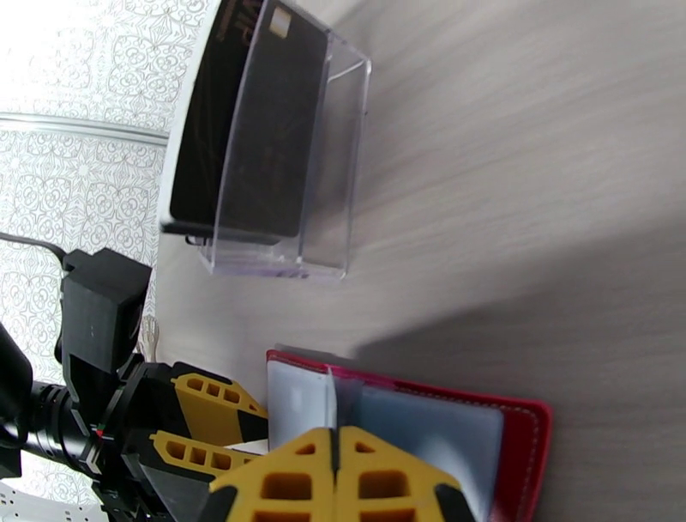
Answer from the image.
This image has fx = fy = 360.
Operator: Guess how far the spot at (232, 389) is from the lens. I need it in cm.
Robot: approximately 20.1 centimetres
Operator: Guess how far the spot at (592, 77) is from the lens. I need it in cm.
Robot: approximately 6.8 centimetres
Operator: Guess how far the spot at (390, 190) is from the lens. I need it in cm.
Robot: approximately 13.4 centimetres
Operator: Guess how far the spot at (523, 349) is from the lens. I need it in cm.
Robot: approximately 8.6 centimetres
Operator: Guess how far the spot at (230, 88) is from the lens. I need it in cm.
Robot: approximately 9.8 centimetres
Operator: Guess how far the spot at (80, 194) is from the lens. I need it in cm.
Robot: approximately 64.8 centimetres
